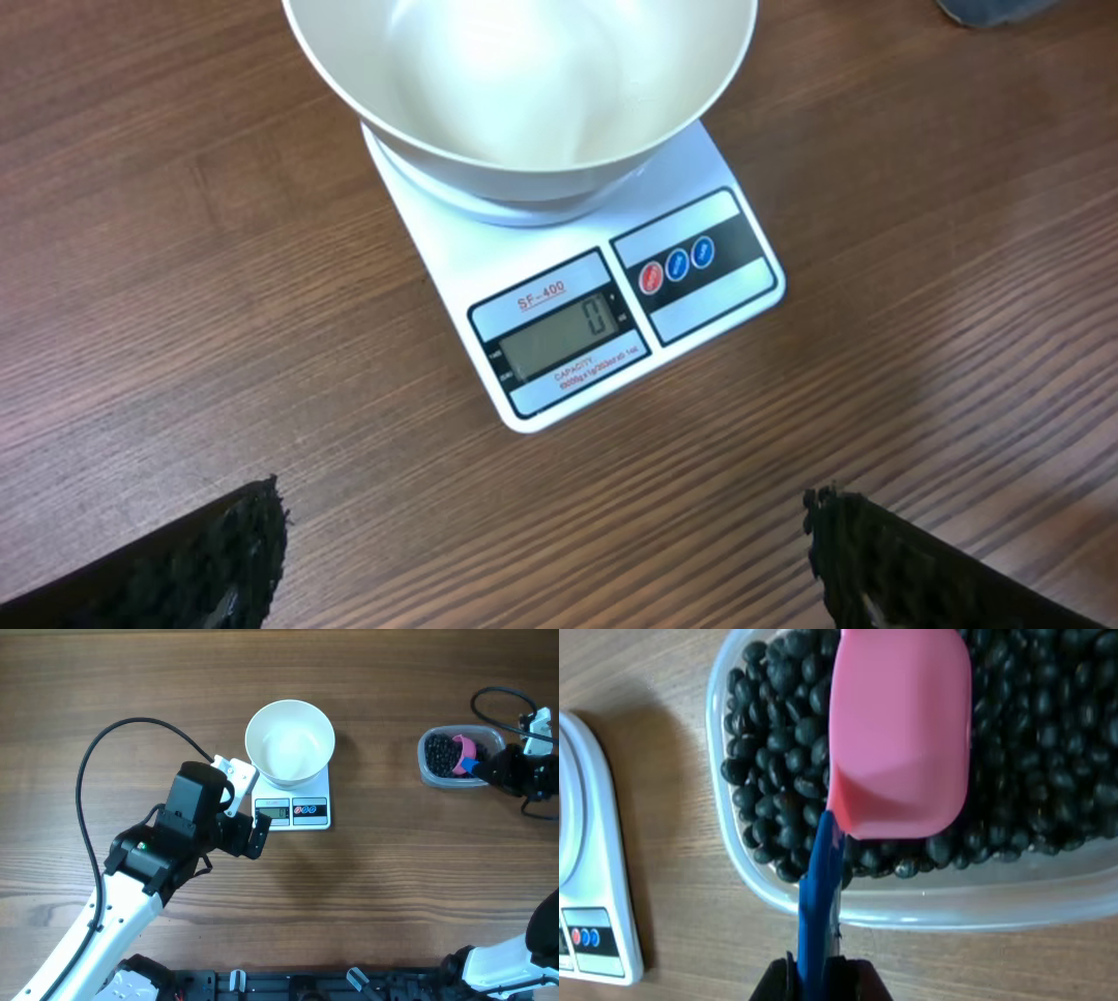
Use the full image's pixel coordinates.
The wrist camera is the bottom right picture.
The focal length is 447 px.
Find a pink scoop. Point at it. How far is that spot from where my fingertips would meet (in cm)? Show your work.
Where the fingertips would meet: pixel (824, 982), depth ≈ 9.5 cm
Pink scoop: pixel (899, 724), depth ≈ 12.0 cm
Ahead = object depth − fingertip depth = 12.0 − 9.5 = 2.5 cm
Right of the fingertips ≈ 2.0 cm
Down from the fingertips ≈ -6.0 cm
Distance = √(ahead² + right² + down²) = √(2.5² + 2.0² + (-6.0)²) = 6.8 cm
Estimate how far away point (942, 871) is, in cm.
16.5
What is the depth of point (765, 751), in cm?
15.8
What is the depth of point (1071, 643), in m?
0.14
